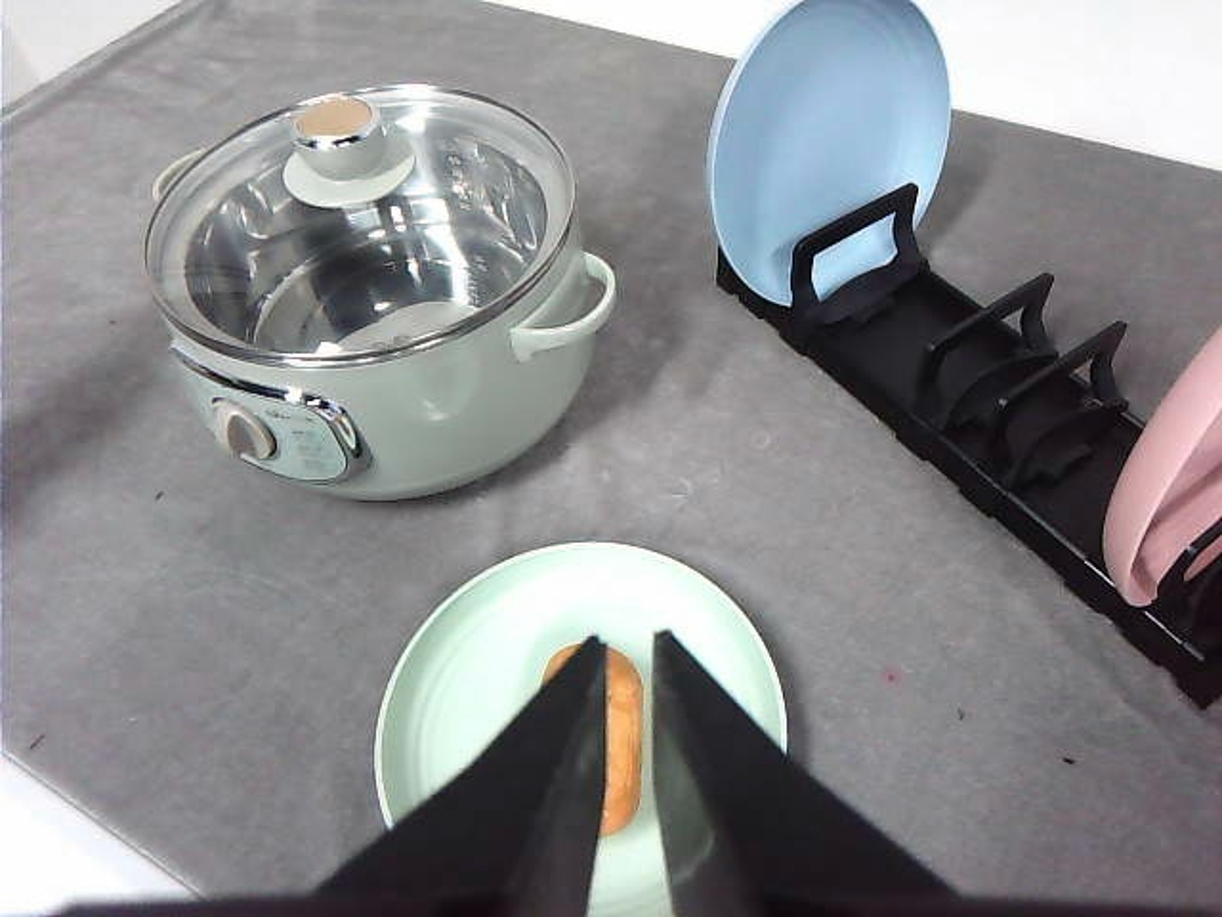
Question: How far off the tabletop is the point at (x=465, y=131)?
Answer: 0.129 meters

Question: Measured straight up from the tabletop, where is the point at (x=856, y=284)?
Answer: 0.023 meters

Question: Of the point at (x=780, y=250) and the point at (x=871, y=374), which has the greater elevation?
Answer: the point at (x=780, y=250)

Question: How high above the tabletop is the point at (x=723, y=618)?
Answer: 0.017 meters

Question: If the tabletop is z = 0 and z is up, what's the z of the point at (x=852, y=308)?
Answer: 0.019 meters

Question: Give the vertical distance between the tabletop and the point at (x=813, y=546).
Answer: 0.000 meters

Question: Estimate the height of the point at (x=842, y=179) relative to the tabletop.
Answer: 0.072 meters

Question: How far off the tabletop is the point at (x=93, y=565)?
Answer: 0.000 meters

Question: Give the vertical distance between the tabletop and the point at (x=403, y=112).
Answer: 0.138 meters

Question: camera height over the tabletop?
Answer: 0.439 meters

